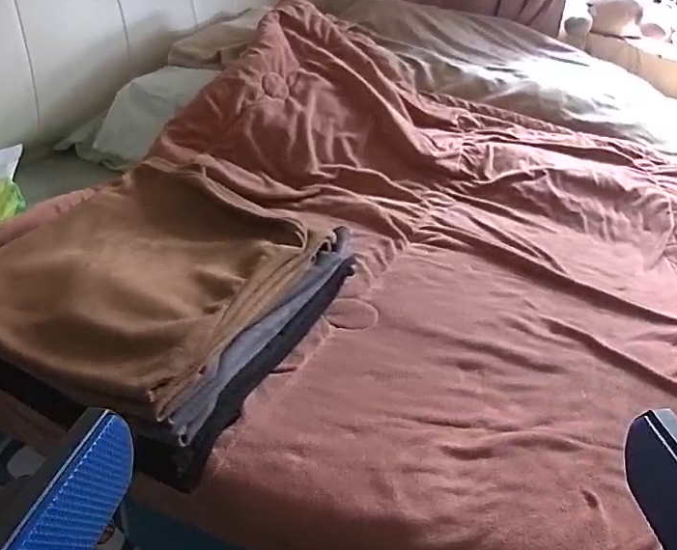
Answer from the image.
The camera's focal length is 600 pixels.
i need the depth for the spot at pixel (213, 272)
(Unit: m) Around 0.496 m.
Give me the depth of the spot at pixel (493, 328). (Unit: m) Around 0.593 m.
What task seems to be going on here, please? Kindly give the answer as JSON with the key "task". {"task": "folding and stacking clothes or fabric"}
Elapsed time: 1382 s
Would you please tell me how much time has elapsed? 1382 s
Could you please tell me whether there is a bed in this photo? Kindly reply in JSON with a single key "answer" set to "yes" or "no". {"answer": "yes"}
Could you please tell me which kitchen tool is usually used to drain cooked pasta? A colander.
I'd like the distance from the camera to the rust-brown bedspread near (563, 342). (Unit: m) Around 0.578 m.
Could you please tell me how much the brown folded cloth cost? Can't tell from the photo.
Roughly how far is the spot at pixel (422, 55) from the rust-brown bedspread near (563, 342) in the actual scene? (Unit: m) Around 0.916 m.
